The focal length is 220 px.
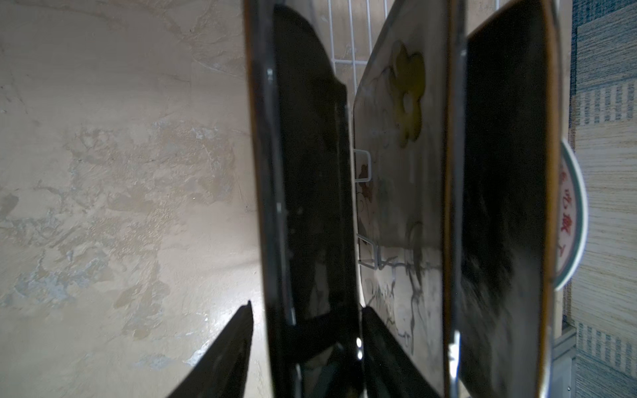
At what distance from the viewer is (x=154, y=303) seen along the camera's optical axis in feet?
0.751

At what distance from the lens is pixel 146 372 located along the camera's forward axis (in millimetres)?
232

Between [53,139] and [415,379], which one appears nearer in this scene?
[415,379]

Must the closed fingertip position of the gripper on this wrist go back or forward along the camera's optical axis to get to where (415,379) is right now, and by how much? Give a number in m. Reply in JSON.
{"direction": "back", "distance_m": 0.033}

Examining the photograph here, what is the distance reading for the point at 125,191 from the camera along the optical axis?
0.213 meters

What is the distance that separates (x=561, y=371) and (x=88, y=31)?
3.309 ft

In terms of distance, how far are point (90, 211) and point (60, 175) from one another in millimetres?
37

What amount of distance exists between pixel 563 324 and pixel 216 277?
805mm

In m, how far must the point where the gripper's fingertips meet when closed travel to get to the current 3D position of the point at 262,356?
0.232

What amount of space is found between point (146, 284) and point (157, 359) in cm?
7.8

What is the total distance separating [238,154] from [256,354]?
22.5 centimetres

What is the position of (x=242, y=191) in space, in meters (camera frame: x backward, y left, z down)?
(-0.252, 0.071, -0.001)

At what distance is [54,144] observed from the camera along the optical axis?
0.634 feet

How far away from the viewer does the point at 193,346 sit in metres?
0.245

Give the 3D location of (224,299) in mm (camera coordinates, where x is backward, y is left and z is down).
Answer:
(-253, 93, 113)

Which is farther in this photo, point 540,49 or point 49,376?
point 49,376

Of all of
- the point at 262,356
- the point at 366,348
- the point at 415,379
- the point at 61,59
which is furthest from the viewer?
the point at 262,356

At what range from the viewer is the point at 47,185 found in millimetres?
193

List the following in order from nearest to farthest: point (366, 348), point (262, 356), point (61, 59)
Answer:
point (366, 348) < point (61, 59) < point (262, 356)

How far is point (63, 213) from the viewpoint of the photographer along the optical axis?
7.80 inches

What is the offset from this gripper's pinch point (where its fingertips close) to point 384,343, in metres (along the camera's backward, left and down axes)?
(0.021, -0.027, -0.004)

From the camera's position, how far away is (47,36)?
18.9 centimetres

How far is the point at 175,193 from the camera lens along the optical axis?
0.750ft

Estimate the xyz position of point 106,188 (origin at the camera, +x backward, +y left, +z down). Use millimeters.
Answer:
(-208, 186, -3)

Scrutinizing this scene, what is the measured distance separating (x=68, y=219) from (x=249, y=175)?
163 mm

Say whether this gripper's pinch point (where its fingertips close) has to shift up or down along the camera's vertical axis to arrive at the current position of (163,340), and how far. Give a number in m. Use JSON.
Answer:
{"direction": "down", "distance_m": 0.095}

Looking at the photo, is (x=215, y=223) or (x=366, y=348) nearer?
(x=366, y=348)
